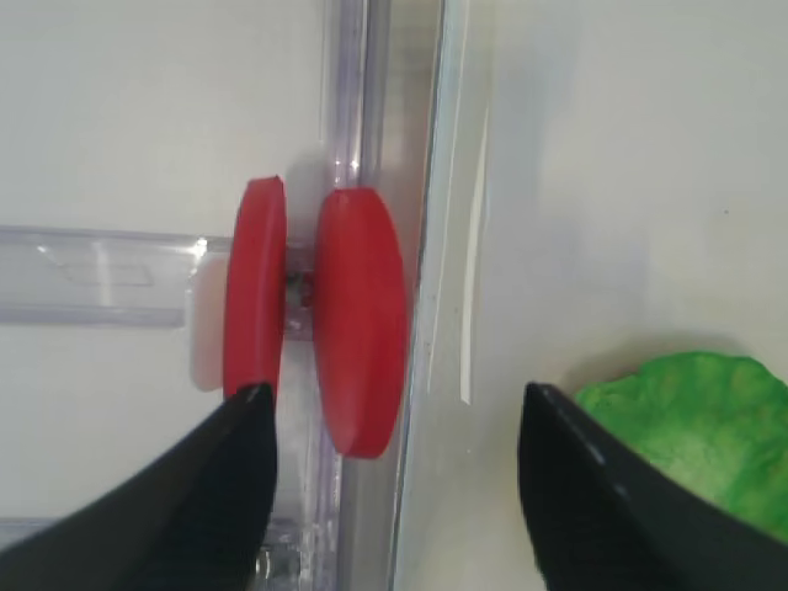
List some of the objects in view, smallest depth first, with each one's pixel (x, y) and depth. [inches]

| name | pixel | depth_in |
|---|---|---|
| red oval object | [254, 320] | 5.6 |
| red oval object | [360, 325] | 6.0 |
| green crumpled leaf | [715, 425] | 8.9 |

